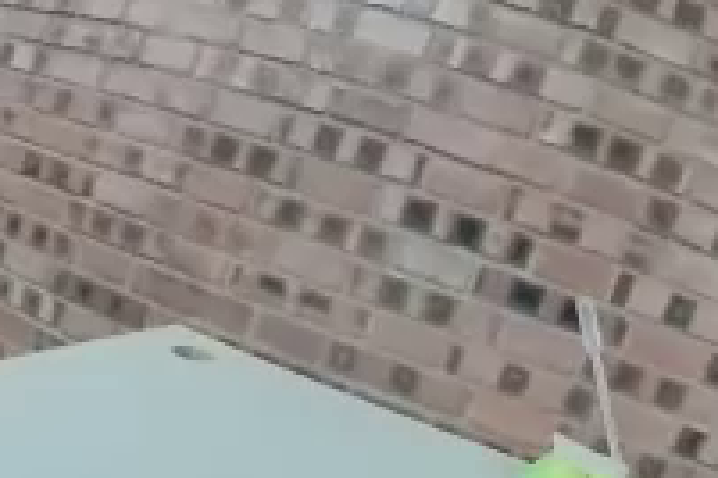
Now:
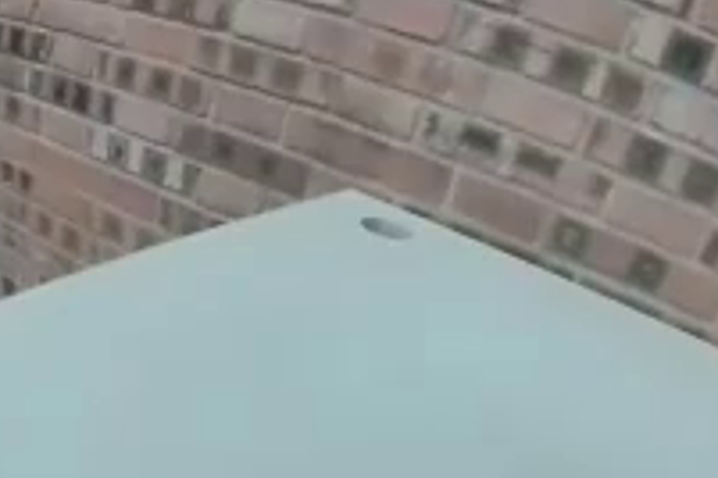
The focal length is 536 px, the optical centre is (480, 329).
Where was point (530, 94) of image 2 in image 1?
[307, 249]
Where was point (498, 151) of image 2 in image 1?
[285, 293]
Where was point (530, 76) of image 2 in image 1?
[306, 236]
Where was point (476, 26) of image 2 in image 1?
[267, 199]
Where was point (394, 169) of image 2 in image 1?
[210, 309]
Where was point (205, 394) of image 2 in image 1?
[19, 441]
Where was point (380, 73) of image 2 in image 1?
[200, 235]
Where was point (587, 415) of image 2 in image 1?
[291, 476]
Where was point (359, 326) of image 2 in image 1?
[137, 415]
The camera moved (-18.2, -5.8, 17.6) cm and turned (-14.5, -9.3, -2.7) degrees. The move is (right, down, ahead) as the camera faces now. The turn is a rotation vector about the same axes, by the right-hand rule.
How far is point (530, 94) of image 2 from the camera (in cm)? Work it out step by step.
Same point in image 1: (307, 249)
Lens distortion: too large to triangulate
Estimated depth ≈ 57.9 cm
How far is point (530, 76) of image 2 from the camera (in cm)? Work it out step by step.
Same point in image 1: (306, 236)
Lens distortion: too large to triangulate
Estimated depth ≈ 57.2 cm
